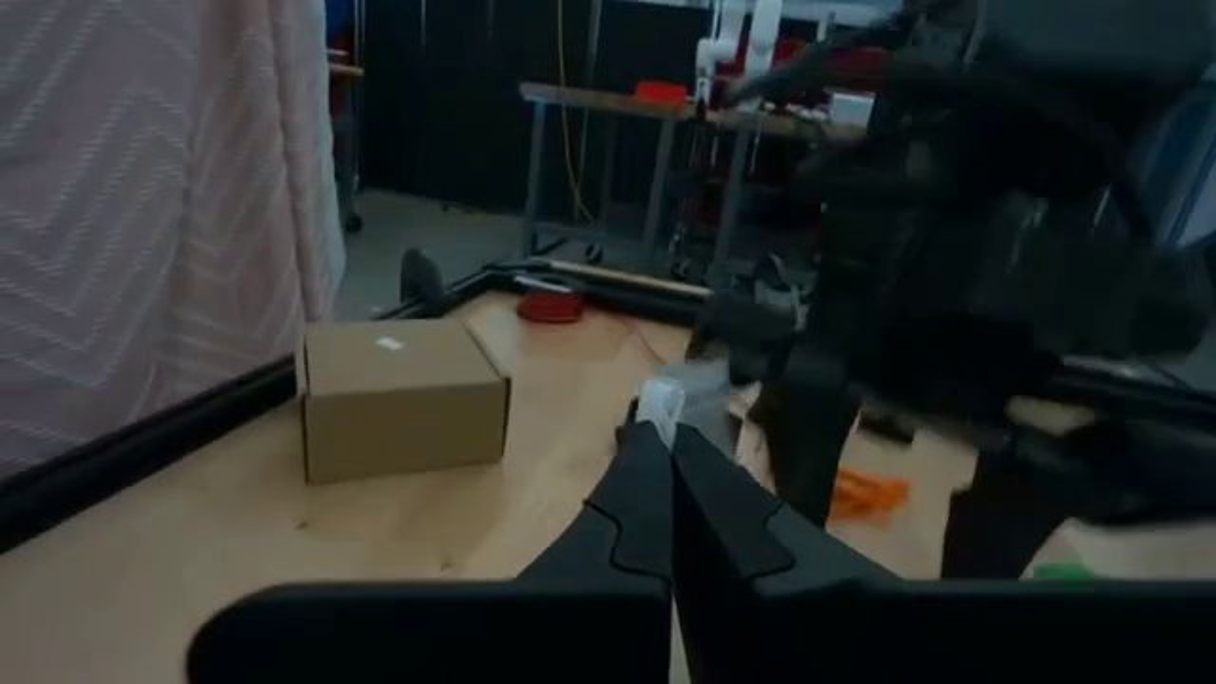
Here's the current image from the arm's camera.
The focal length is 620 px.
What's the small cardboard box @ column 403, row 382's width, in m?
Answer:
roughly 0.10 m
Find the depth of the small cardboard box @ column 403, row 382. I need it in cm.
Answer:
roughly 31 cm
